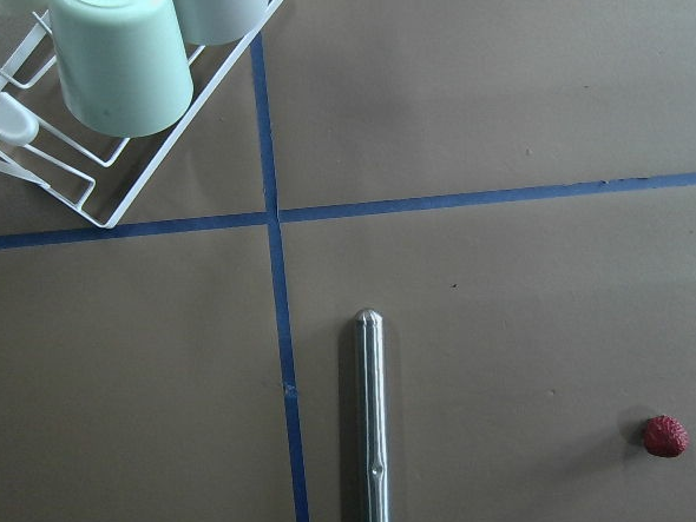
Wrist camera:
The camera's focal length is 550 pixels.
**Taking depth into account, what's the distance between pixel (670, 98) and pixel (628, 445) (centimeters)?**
28.2

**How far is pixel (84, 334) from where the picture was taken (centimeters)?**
40.9

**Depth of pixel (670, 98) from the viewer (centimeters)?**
44.4

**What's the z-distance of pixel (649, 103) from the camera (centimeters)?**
44.2

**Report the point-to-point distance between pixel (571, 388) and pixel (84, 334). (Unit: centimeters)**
37.7

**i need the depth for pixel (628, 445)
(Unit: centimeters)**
43.5

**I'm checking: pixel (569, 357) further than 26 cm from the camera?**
Yes

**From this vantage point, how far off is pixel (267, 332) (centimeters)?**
41.8

